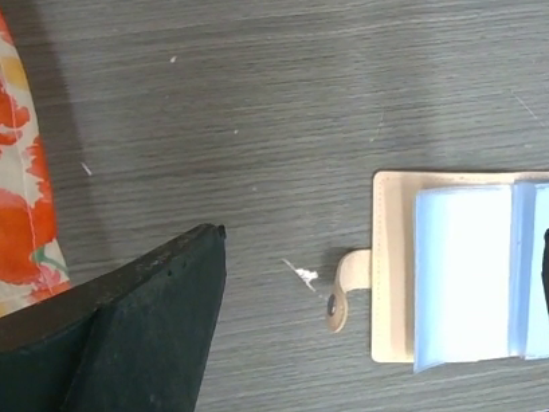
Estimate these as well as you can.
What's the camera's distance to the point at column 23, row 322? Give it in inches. 3.9 inches.
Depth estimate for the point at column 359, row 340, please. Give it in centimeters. I'd estimate 31.6 centimeters.
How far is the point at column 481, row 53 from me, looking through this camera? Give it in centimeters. 27.6 centimeters or so.
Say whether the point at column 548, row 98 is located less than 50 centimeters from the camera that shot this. yes
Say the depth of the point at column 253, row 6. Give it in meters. That's 0.283 meters.
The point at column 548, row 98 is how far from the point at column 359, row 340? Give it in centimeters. That's roughly 16.3 centimeters.
